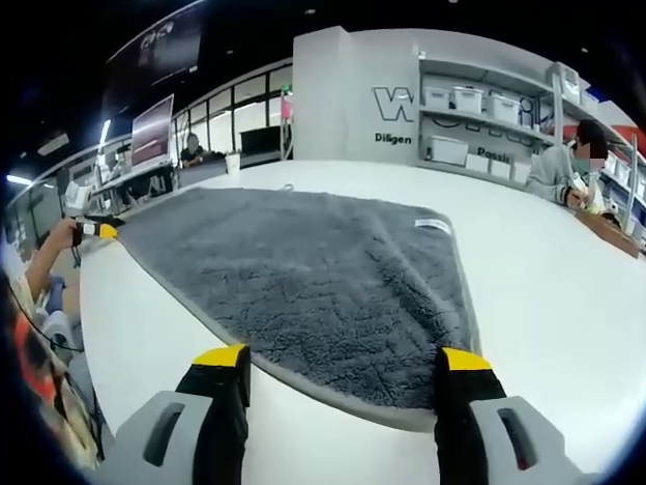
Under 200 millimeters from the camera, the surface at (374, 338)? Yes
Please tell me the depth of the surface at (277, 419) as seen from the camera. In millimetres, please. 81 millimeters
I'm trying to tell which is farther from the camera, the surface at (385, 308) or the surface at (269, 145). The surface at (269, 145)
The surface at (462, 217) is how far from the camera? In millimetres, please. 330 millimeters
Could you estimate how far the surface at (317, 266) is from the camera? In millimetres, please. 205 millimeters
Depth of the surface at (411, 96) from the viewer? In millimetres, please. 2047 millimeters
